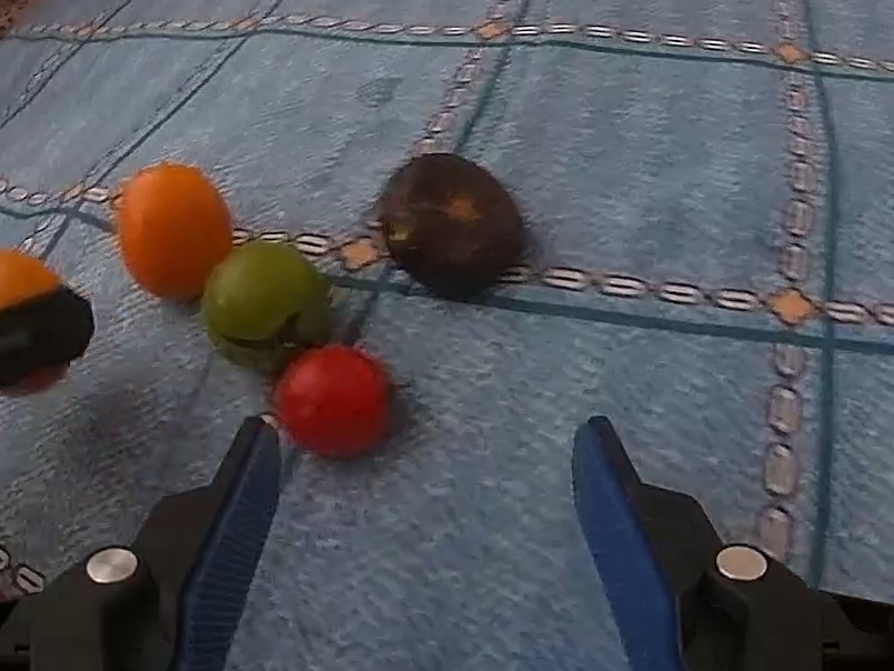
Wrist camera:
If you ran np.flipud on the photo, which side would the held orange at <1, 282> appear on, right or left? left
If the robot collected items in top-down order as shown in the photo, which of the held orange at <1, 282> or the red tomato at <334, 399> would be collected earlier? the held orange
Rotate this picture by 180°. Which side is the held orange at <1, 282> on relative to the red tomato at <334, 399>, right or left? right
